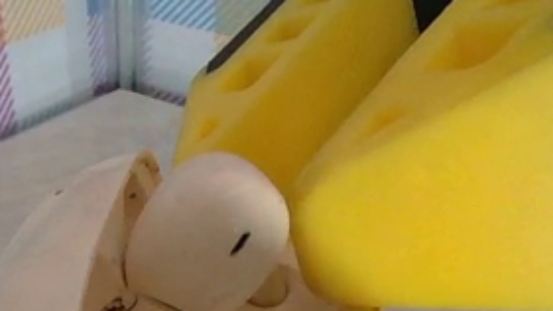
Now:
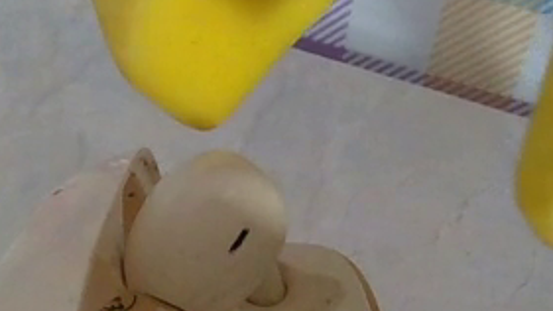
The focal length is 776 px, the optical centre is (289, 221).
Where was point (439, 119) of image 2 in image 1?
hidden
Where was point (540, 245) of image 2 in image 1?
out of view
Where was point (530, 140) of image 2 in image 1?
moved
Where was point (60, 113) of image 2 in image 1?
hidden
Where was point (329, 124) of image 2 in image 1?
hidden
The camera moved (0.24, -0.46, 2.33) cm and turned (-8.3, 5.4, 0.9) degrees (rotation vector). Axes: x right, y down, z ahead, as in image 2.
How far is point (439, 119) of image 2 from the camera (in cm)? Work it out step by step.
Match in image 1: hidden, so can't triangulate
Depth by eye ≈ 67.8 cm
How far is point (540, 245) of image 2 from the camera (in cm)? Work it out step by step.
Match in image 1: out of view, so can't triangulate
Depth by eye ≈ 54.9 cm
